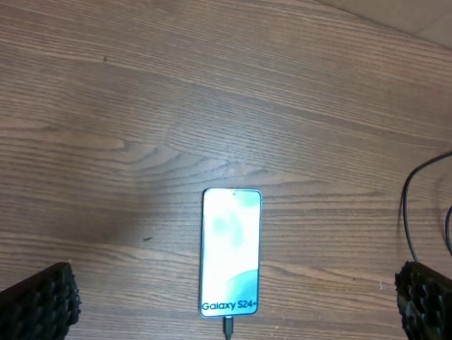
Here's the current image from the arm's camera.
Lateral offset, tool tip to the phone at (231,206)? 0.6cm to the right
Tell me how much farther the gripper must advance to line up with the phone at (231,206). 26.2cm
